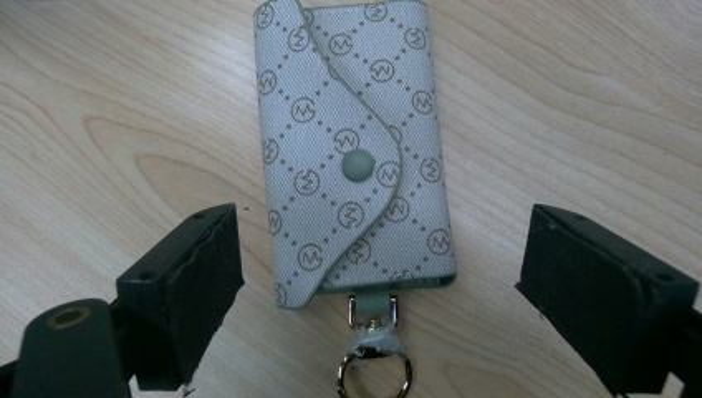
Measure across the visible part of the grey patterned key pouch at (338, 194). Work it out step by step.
Actual size ≈ 6.0 cm
Opposite edges: (268, 202), (443, 184)
Apparent size = √((443 - 268)² + (202 - 184)²) = 176 px
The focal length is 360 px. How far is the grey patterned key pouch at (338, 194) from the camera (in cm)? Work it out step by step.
Depth = focal length × actual size / apparent size = 360 × 6.0 / 176 = 12.3 cm
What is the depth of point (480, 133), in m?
0.14
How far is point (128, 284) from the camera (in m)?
0.06
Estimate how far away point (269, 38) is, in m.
0.13
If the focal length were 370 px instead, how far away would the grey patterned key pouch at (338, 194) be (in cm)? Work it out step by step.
Depth = focal length × actual size / apparent size = 370 × 6.0 / 176 = 12.6 cm
